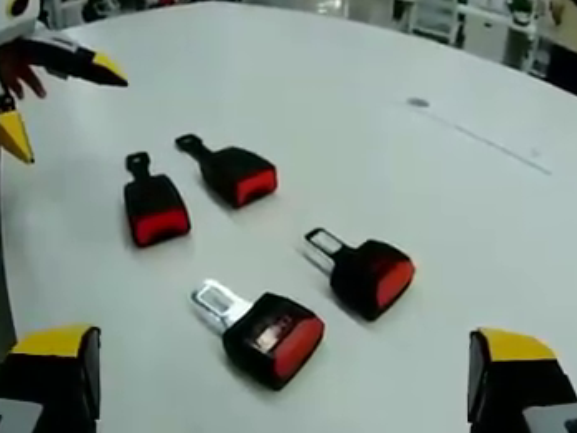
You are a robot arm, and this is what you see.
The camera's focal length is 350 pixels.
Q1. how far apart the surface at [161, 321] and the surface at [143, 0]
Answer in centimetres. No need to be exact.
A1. Straight line: 574 centimetres.

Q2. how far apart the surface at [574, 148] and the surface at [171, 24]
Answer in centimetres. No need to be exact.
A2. Straight line: 127 centimetres.

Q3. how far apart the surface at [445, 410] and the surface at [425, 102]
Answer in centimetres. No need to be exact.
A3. Straight line: 51 centimetres.

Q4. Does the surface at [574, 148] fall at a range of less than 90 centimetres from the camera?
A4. Yes.

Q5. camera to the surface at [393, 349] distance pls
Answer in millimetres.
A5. It's roughly 224 millimetres from the lens.

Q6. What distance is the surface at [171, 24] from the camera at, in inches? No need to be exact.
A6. Close to 43 inches.

